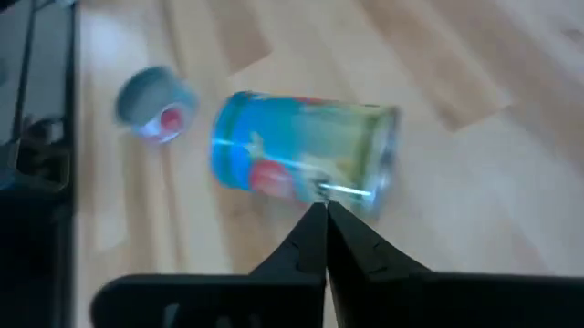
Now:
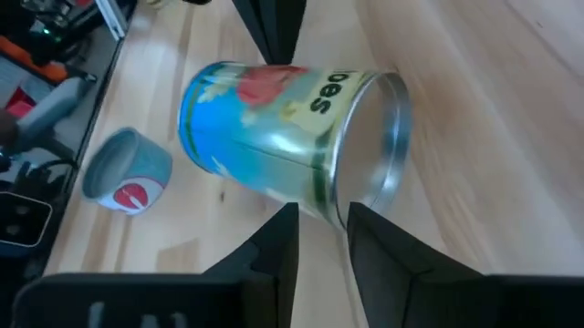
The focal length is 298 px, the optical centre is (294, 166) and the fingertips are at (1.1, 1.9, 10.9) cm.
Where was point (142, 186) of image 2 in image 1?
[180, 107]
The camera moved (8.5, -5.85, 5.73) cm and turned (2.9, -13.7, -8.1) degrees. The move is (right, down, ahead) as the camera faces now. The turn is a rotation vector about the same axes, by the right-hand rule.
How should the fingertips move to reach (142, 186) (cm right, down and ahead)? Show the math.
Match in image 1: (180, 107)
Lens distortion: small
With the camera's turn undone = (180, 107) rotated by (-2.9, 13.7, 8.1) degrees = (264, 116)
Disparity in x = 264 - 142 = 122 px
Pixels from centre = 264 - 294 = -30 px
Depth = (focal length · move right - pixels from centre · move ahead) / disparity = (298 · 8.5 - (-30) · 5.73) / 122 = (2533 - (-171.9)) / 122 = 2704.9 / 122 = 22.2 cm
Right of the camera = (x - centre x) · depth / focal length = (142 - 294) · 22.2 / 298 = -11.3 cm
Down from the camera = (y - centre y) · depth / focal length = (186 - 166) · 22.2 / 298 = 1.5 cm
From the fingertips = (right, down, depth) - fingertips = (-11.3, 1.5, 22.2) - (1.1, 1.9, 10.9) = (-12.4, -0.4, 11.3) cm
If I closed now, would that point be between the fingertips? no
